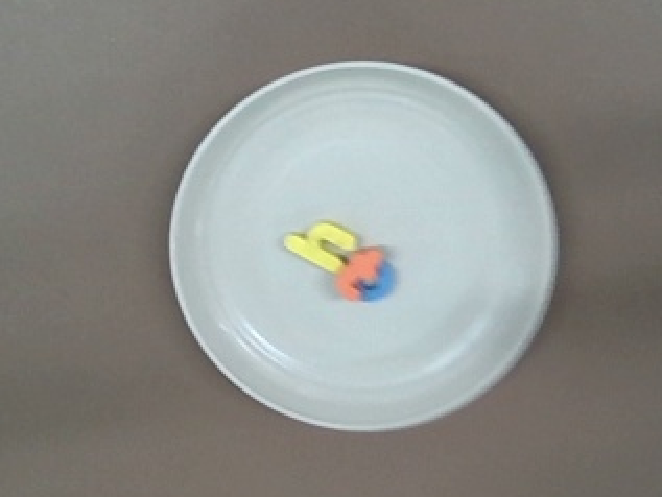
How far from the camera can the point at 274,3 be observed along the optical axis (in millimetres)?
411

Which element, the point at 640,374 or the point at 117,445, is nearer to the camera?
the point at 640,374

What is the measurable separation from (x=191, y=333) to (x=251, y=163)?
10.7 centimetres

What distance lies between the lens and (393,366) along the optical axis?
1.484 feet

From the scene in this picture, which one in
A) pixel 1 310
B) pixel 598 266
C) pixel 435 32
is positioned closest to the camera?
pixel 435 32

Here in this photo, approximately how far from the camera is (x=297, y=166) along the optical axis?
42.7 centimetres

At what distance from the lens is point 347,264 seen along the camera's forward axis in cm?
43.2

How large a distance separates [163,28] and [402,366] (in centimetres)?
22.0

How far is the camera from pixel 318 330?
0.451m

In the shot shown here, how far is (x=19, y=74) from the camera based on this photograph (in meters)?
0.429

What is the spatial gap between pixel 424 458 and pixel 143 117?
25.1 cm

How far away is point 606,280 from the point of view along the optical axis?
438 mm

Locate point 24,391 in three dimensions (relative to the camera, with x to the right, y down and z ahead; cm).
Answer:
(-18.2, 8.5, 48.0)

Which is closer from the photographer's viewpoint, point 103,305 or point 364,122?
point 364,122

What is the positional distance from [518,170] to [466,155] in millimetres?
28

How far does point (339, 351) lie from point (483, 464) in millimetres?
113

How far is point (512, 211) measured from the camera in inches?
16.50

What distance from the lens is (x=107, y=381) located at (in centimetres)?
47.5

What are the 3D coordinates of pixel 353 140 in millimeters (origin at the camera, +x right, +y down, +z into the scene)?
(12, -55, 421)

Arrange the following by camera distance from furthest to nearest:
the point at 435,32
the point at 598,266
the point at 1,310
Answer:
the point at 1,310, the point at 598,266, the point at 435,32

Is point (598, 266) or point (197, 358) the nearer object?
point (598, 266)

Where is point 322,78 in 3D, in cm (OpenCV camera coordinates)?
(-0.4, -8.3, 40.0)

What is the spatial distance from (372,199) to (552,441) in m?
0.180
